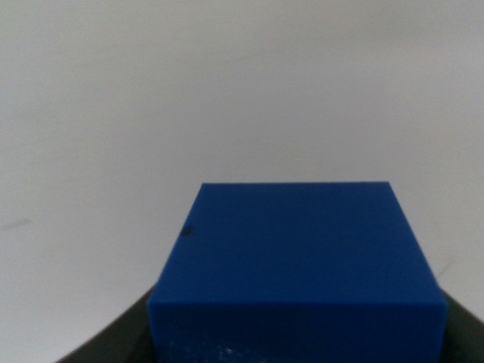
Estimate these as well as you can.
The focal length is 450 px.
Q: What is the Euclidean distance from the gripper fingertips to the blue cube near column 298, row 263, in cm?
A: Estimated at 1.9 centimeters.
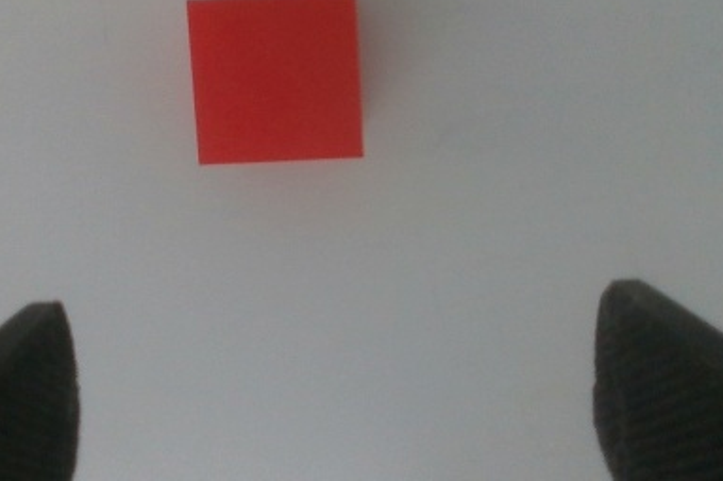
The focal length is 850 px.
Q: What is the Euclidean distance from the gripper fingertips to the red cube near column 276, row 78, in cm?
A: Estimated at 13.6 centimeters.
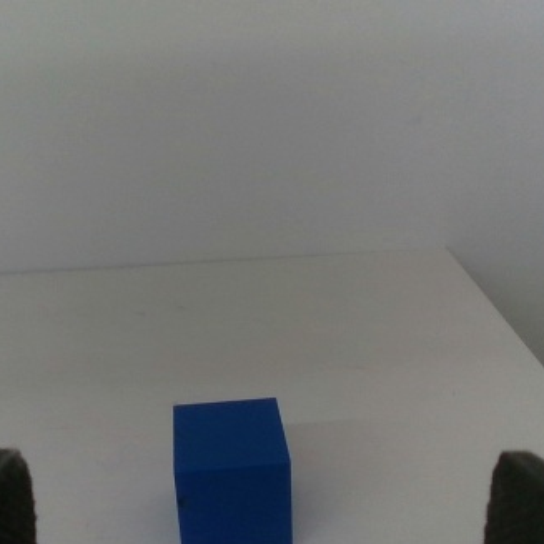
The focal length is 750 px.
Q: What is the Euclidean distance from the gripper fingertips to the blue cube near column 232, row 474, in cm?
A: Estimated at 19.9 centimeters.
